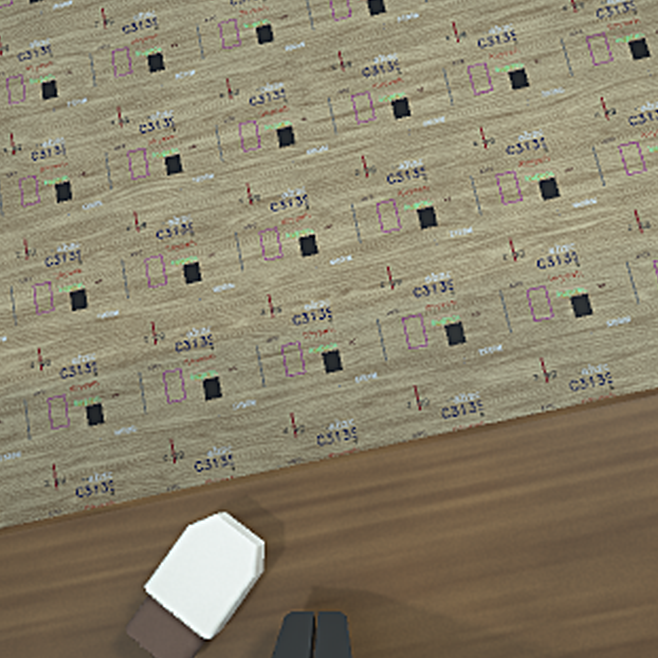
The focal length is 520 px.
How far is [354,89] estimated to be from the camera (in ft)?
3.142

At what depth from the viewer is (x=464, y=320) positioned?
81.9 cm

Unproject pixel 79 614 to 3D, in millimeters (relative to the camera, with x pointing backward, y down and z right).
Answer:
(-129, 74, -64)

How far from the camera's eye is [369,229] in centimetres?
88.4

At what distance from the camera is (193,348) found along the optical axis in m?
0.869

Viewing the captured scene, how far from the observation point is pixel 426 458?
12.8cm

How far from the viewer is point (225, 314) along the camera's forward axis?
87.8 cm

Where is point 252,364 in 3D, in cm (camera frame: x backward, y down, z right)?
(-84.7, 6.5, -12.0)

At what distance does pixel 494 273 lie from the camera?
0.833 meters

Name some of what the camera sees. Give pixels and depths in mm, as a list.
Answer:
- plug [197,589]: 116 mm

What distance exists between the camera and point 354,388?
0.813 metres
